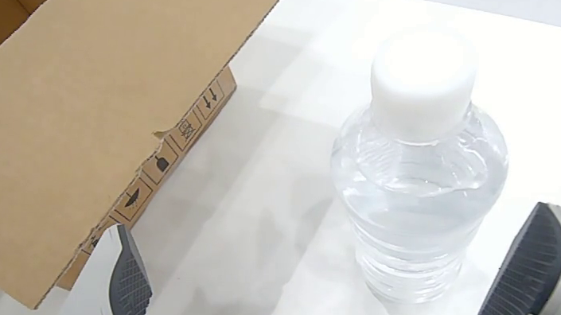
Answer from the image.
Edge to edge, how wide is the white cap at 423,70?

~3 centimeters

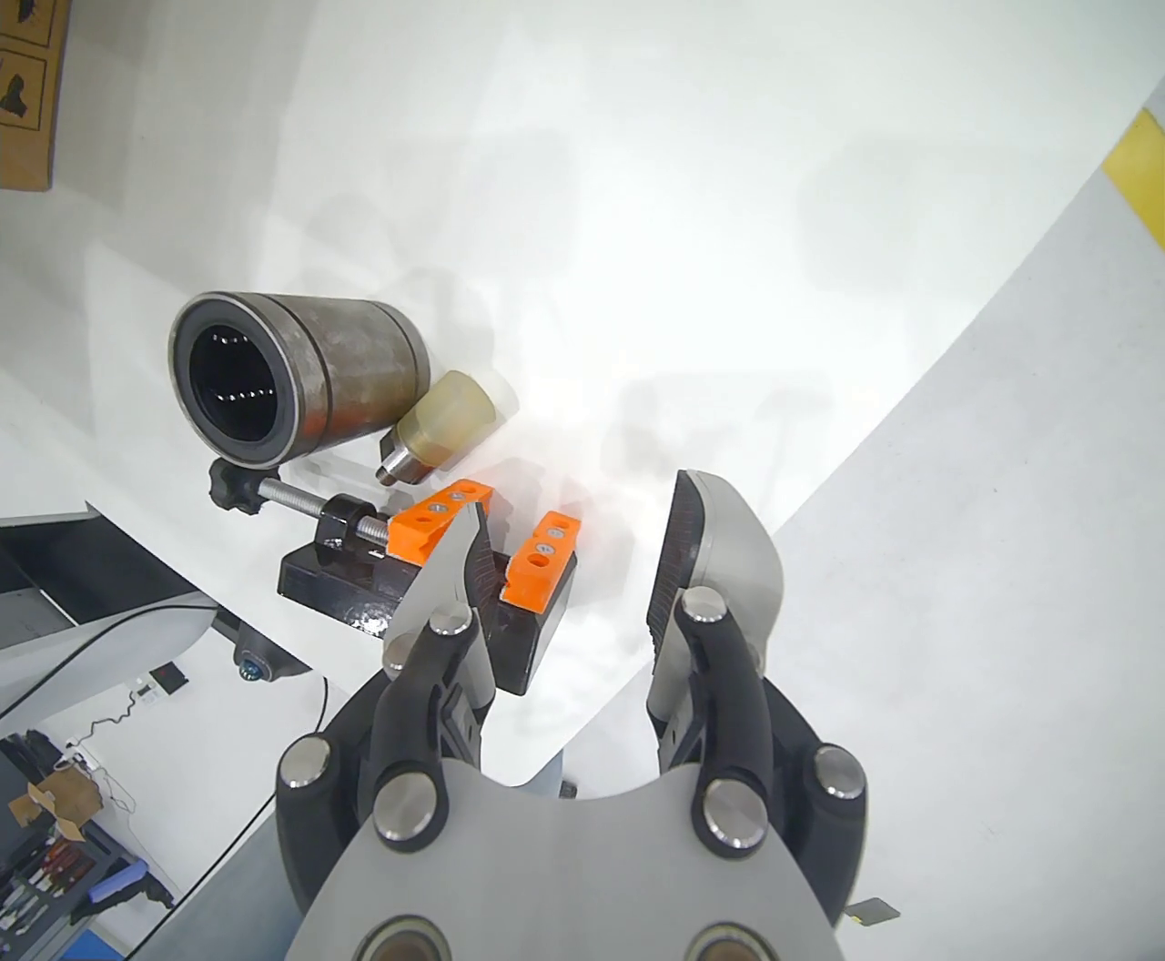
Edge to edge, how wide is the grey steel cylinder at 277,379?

~5 centimeters

